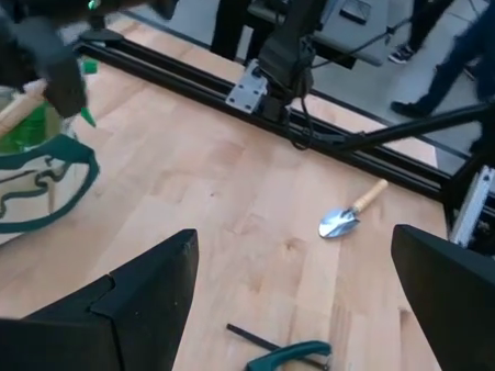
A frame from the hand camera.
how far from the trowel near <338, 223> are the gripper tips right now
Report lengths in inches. 17.5
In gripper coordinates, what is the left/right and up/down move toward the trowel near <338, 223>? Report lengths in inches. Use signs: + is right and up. [4.2, -7.6]
